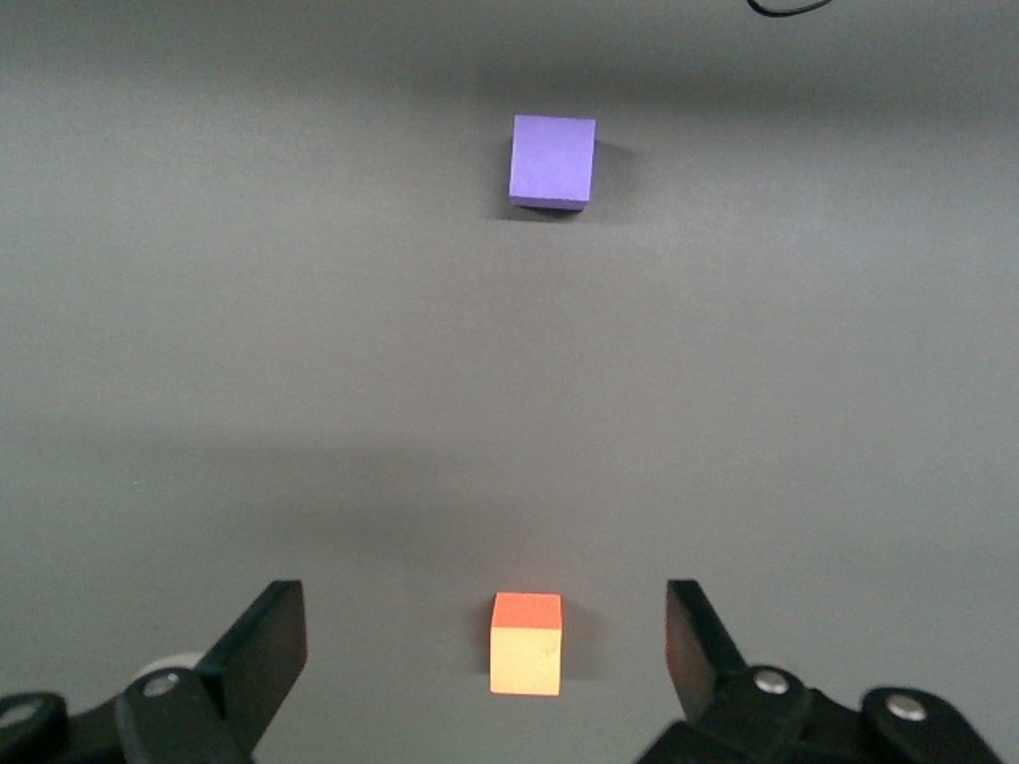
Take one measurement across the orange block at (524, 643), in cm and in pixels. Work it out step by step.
Physical size: about 5.8 cm
Edges: (491, 643), (559, 643)
Apparent size = 559 - 491 = 68 px
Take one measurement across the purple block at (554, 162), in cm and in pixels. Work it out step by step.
Physical size: about 6.0 cm
Edges: (511, 159), (591, 165)
Apparent size = sqrt((591 - 511)^2 + (165 - 159)^2) = 80 px
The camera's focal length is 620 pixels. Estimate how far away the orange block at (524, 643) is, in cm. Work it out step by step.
Distance = focal length * physical size / apparent size = 620 * 5.8 / 68 = 52.9 cm
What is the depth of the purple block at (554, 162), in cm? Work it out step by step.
Distance = focal length * physical size / apparent size = 620 * 6.0 / 80 = 46.5 cm
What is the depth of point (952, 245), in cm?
51.3
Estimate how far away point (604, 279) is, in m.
0.53
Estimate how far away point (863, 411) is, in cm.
53.7
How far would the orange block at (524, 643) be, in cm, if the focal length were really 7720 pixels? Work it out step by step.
Distance = focal length * physical size / apparent size = 7720 * 5.8 / 68 = 658.5 cm
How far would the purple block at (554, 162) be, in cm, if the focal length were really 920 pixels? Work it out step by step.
Distance = focal length * physical size / apparent size = 920 * 6.0 / 80 = 69.0 cm
